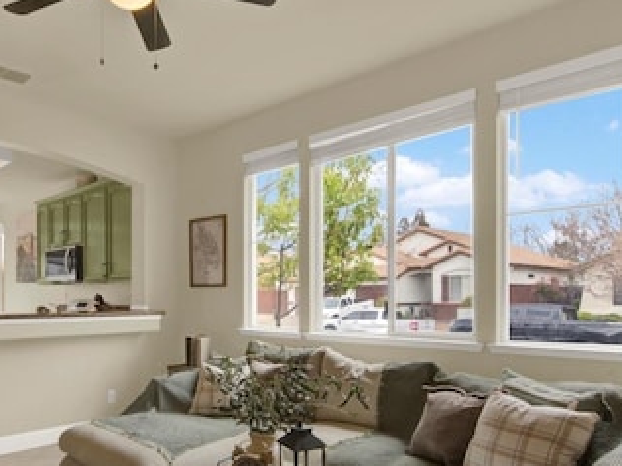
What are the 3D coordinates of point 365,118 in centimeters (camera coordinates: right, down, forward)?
(33, -79, 413)

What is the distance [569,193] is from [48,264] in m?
5.59

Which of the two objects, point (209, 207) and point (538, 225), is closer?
point (538, 225)

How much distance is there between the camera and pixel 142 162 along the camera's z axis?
5.03 metres

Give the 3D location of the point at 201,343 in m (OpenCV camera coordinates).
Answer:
(-0.96, 0.96, 4.48)

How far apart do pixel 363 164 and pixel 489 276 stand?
1271 millimetres

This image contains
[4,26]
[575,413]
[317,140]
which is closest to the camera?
[575,413]

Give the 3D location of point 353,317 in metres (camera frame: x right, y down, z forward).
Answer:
(0.29, 0.66, 4.14)

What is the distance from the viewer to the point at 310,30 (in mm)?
3428

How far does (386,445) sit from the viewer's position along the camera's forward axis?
2937 millimetres

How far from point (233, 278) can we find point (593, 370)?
276cm

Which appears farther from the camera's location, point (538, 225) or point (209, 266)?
point (209, 266)

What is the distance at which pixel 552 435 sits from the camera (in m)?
2.38

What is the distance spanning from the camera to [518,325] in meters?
3.47

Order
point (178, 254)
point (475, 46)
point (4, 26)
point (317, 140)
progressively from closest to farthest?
point (4, 26), point (475, 46), point (317, 140), point (178, 254)

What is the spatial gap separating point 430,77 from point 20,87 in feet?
9.54

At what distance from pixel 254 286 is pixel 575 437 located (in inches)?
113

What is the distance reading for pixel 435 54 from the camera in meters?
3.87

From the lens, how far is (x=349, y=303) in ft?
13.7

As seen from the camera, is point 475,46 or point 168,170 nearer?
point 475,46

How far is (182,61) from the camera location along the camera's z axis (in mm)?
3671

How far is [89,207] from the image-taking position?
5873 millimetres

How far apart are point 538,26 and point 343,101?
1.28 metres
